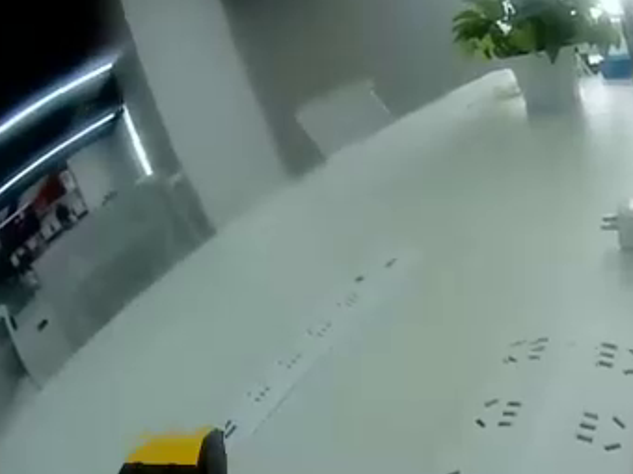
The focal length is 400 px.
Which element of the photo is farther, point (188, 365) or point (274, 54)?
point (274, 54)

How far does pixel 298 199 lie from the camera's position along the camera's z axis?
2.580 feet

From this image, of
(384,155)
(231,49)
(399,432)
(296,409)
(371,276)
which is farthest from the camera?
(231,49)

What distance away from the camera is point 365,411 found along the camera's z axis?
23.7 centimetres

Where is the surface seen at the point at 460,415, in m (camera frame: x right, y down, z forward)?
(0.077, 0.103, 0.197)

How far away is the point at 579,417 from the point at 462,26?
35.24 inches

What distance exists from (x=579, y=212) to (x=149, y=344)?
54.9 cm

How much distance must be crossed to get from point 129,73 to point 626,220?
2.94m

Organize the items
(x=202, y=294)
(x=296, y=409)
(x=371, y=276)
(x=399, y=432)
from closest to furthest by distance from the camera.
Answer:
1. (x=399, y=432)
2. (x=296, y=409)
3. (x=371, y=276)
4. (x=202, y=294)

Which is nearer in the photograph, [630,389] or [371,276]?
[630,389]

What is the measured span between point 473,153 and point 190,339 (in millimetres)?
507

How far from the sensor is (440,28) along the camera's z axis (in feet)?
6.93

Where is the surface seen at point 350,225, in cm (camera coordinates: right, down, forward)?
(4.6, -1.5, 53.0)

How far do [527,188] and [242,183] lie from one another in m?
2.52

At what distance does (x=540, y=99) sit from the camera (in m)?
0.69

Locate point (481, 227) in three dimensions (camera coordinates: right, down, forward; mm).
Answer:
(165, -10, 371)

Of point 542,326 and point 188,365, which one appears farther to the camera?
point 188,365

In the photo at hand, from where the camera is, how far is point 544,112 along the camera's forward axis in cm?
66.6

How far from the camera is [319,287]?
0.41 metres

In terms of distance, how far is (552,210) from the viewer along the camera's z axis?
1.113 ft

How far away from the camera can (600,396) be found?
147mm

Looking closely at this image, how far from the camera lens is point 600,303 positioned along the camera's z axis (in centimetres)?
21.0

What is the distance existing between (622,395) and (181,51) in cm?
287.2
